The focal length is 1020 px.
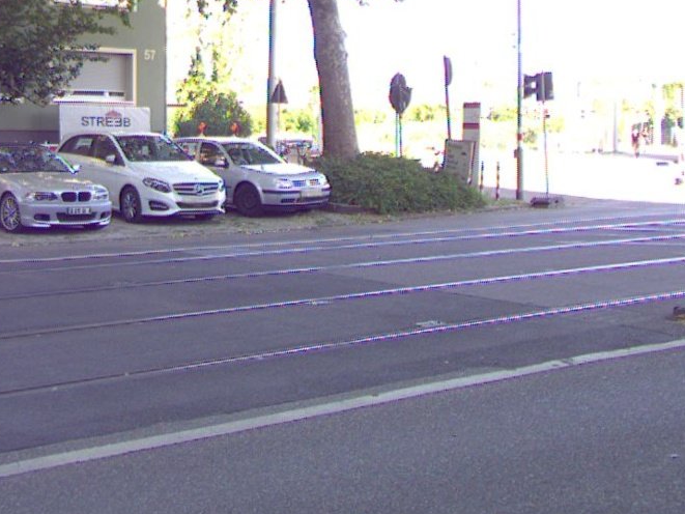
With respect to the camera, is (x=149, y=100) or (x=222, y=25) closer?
(x=149, y=100)

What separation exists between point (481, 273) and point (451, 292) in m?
1.65

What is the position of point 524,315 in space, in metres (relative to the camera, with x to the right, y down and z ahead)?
(1.33, 0.40, 8.40)

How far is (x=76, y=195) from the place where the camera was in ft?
51.2

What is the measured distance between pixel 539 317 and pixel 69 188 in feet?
29.9

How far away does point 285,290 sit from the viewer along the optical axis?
9.08 metres

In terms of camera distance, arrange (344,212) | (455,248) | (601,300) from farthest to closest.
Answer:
(344,212)
(455,248)
(601,300)

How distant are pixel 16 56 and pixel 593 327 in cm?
1940

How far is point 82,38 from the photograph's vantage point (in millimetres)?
30040

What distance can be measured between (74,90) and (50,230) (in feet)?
53.2

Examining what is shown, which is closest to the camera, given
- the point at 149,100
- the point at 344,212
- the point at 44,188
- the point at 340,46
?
the point at 44,188

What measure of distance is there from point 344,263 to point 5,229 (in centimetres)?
640

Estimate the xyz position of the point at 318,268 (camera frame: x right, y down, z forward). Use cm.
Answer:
(-27, 11, 1073)

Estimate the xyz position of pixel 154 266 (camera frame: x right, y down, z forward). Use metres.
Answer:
(-1.90, 0.12, 10.37)

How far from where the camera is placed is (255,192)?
19.2 m

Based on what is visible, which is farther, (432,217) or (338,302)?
(432,217)

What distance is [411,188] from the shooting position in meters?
21.4

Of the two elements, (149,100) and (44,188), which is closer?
(44,188)

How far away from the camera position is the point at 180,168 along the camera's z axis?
57.6 feet

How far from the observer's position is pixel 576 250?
12996 millimetres

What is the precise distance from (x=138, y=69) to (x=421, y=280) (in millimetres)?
23270

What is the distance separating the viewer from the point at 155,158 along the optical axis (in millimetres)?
17842

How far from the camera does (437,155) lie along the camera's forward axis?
23.1 metres
